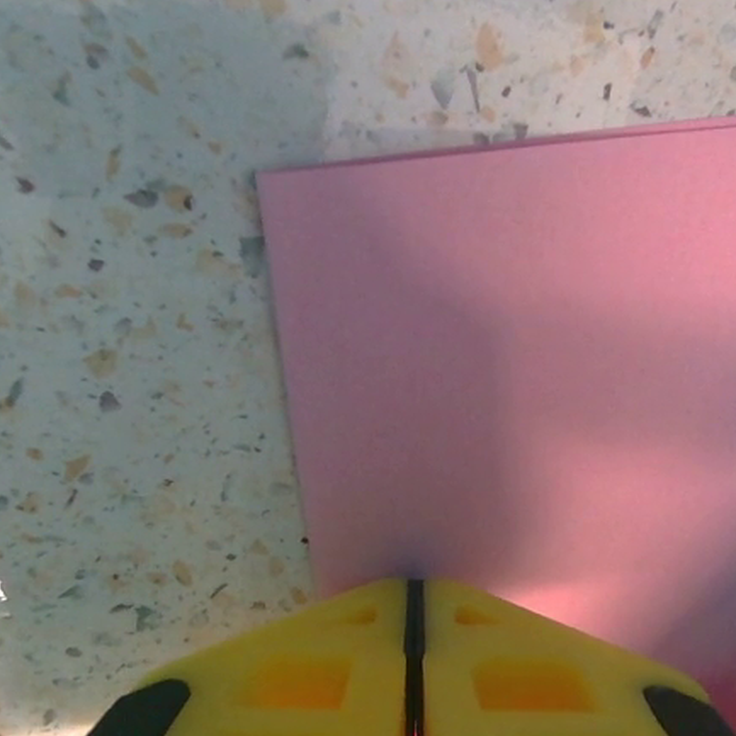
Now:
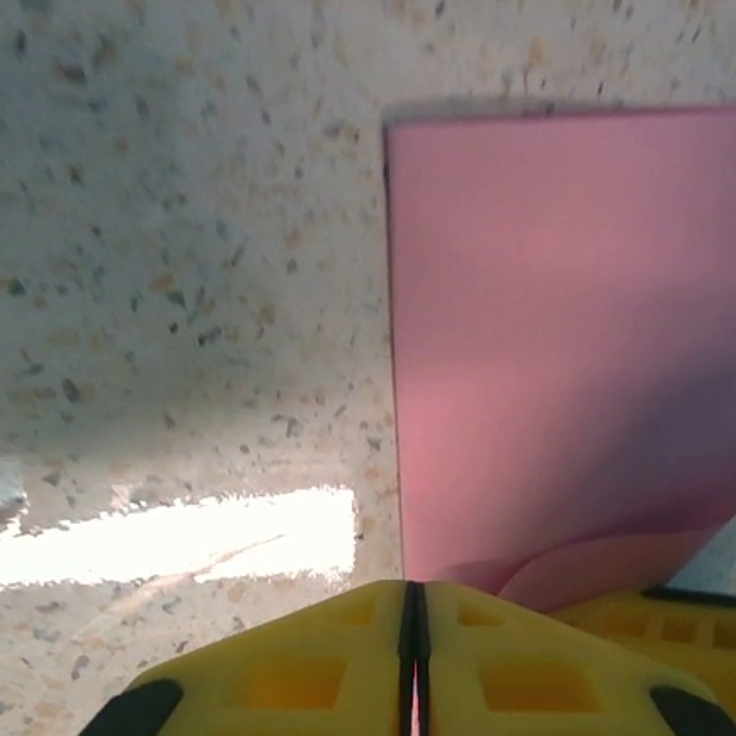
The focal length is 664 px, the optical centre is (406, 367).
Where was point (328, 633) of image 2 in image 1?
on the gripper
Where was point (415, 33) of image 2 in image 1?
[270, 29]
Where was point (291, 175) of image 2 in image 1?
[85, 270]
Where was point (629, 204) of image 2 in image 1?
[669, 263]
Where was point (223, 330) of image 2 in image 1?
[10, 500]
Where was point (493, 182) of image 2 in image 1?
[433, 250]
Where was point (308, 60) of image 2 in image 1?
[85, 90]
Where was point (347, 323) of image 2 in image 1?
[212, 474]
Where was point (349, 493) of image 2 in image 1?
hidden
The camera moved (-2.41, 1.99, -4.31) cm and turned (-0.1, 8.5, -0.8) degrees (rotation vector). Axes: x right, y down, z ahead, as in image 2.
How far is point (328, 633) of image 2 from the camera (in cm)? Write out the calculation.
In image 1: it moves with the camera, so can't triangulate
Estimated depth ≈ 7.3 cm
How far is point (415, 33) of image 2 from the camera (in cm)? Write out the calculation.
In image 1: (270, 29)
Lens distortion: small
Corrected for the turn = (270, 29) rotated by (0.1, -8.5, 0.8) degrees = (168, 10)
Disparity in x = 168 - 415 = -247 px
Pixels from centre = 168 - 406 = -238 px
Depth = (focal length * move right - pixels from centre * move ahead) / disparity = (664 * (-2.41) - (-238) * (-4.31)) / (-247) = (-1600.24 - 1025.78) / (-247) = -2626.02 / (-247) = 10.6 cm
